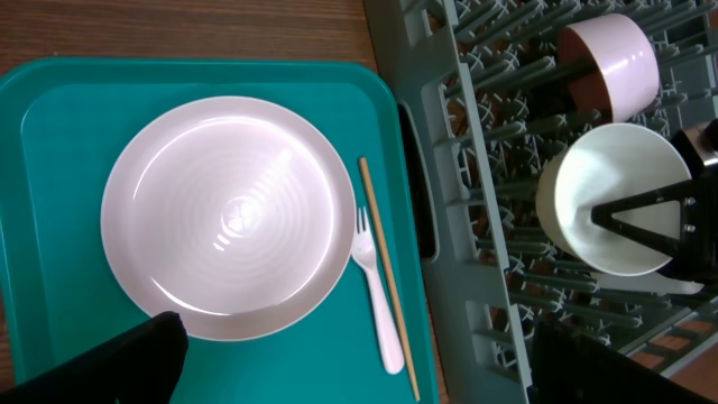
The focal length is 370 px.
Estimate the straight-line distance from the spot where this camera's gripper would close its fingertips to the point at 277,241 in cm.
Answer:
21.9

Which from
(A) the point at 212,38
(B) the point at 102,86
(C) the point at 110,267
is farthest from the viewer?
(A) the point at 212,38

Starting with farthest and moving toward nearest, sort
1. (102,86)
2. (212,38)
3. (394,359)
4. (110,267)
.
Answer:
(394,359), (212,38), (102,86), (110,267)

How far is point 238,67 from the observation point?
0.968ft

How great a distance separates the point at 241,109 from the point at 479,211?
0.211 meters

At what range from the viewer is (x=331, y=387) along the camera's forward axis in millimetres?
319

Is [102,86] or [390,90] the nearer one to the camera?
[102,86]

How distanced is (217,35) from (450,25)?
7.45 inches

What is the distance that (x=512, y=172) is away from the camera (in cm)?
39.7

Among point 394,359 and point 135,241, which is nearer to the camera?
point 135,241

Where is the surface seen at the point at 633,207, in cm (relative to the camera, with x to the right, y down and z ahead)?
(21.6, 0.3, 28.5)

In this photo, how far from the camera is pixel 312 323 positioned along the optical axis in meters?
0.316

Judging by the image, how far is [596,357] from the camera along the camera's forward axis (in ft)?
0.235

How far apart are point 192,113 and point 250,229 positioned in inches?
3.88

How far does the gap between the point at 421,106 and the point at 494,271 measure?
150 millimetres

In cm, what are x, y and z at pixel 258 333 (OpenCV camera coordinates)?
(-7.8, 10.0, 27.8)

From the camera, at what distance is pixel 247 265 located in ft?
0.961

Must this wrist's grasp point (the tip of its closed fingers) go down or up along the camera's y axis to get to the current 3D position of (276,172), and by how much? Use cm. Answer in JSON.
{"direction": "up", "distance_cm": 5.9}

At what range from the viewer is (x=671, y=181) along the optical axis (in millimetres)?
293

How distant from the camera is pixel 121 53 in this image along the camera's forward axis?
0.896 feet

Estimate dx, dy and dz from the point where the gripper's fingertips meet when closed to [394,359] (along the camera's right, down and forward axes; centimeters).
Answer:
(3.3, 11.2, 24.2)

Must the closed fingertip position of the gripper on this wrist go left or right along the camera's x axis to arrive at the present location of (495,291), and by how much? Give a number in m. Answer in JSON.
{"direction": "right", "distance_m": 0.106}

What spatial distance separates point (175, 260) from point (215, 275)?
0.031 m

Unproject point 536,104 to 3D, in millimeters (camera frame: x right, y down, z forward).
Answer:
(200, -111, 411)

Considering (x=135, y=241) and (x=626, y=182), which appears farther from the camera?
(x=626, y=182)

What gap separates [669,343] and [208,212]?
49.2 cm

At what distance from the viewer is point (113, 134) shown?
26.6 centimetres
